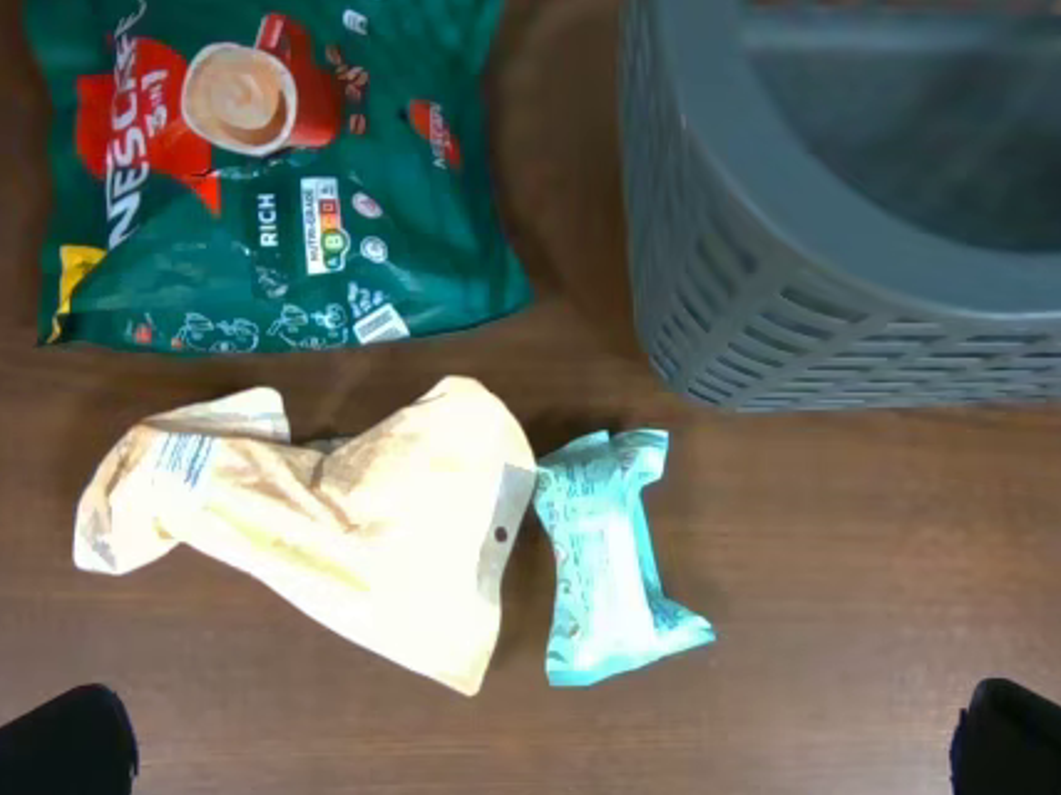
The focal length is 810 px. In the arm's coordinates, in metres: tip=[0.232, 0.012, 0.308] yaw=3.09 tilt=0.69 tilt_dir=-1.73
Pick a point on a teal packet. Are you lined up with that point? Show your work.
Teal packet: pixel (622, 627)
Going straight down, the gripper lands at: (507, 653)
Gap right in the image ≈ 0.052 m
Gap up in the image ≈ 0.014 m
Image right, in the arm's axes = (cos(yaw), sin(yaw)) = (cos(3.09), sin(3.09)) = (-0.999, 0.052)
Image up, in the arm's axes = (-sin(yaw), cos(yaw)) = (-0.052, -0.999)
Move = gap right × image right + gap up × image up = 0.052 × (-0.999, 0.052) + 0.014 × (-0.052, -0.999) = (-0.053, -0.011) m
Goal = tip + move = (0.232, 0.012) + (-0.053, -0.011) = (0.179, 0.001) m
Distance to move = √((-0.053)² + (-0.011)²) = 0.054 m
Lined up (within 0.02 m)? 0.054 ≥ 0.02, so no
